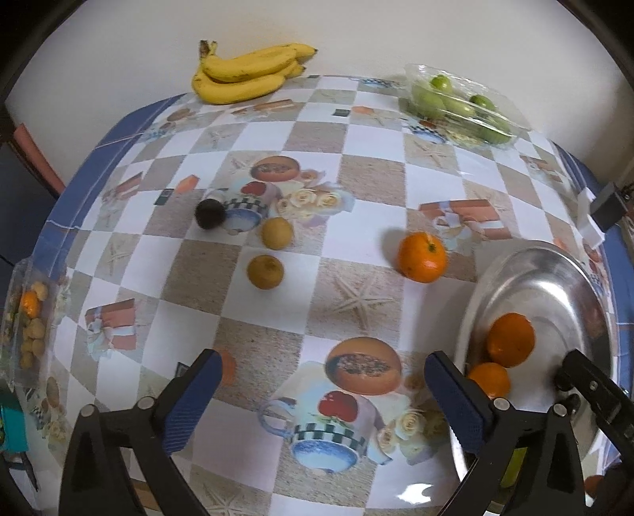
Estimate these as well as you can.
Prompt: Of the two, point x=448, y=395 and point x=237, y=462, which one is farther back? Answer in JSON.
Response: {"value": "point x=237, y=462"}

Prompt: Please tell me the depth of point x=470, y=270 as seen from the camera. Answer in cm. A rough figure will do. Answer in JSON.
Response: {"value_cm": 18}

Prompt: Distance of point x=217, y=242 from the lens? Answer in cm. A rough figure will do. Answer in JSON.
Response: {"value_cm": 20}

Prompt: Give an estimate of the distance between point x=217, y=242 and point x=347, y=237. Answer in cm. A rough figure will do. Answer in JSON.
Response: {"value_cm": 11}

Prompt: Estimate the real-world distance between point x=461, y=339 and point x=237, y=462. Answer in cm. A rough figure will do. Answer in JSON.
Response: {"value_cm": 17}

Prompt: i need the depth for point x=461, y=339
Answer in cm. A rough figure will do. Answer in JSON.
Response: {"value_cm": 13}

